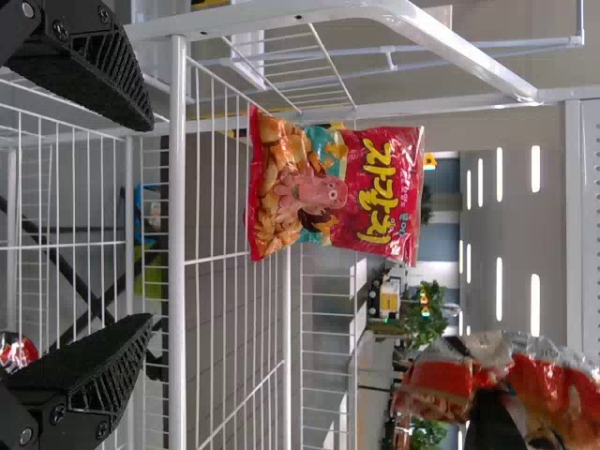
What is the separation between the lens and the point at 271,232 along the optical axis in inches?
16.37

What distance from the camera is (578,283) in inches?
16.36

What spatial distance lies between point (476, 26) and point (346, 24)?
1.638ft

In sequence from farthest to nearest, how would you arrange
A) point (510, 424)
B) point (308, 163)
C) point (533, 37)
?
point (533, 37) > point (308, 163) > point (510, 424)

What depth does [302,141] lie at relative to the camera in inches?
16.31

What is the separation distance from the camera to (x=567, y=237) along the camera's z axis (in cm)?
41.8

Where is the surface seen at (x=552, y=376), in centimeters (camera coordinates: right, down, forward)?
(17.3, 10.6, 24.9)

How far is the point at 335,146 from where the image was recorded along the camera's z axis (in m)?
0.42

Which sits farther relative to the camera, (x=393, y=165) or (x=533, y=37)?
(x=533, y=37)

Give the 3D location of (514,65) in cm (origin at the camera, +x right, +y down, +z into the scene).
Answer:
(77.7, -56.6, 131.9)

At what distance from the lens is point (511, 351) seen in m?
0.27

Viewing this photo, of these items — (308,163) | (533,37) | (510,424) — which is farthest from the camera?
(533,37)

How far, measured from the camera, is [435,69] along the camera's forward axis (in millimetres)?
1403

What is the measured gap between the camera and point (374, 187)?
41.7cm

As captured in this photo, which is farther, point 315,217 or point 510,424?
point 315,217

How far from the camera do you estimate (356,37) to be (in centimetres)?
150.1

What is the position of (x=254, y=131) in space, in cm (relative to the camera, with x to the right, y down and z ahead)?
(-4.9, -9.9, 40.6)

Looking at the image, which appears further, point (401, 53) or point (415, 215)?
point (401, 53)

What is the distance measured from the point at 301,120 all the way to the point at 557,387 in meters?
0.40

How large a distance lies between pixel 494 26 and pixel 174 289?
153.8 centimetres

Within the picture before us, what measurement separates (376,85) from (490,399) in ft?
4.57

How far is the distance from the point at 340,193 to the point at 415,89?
120.7cm

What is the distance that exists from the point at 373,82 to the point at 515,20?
1.757 ft
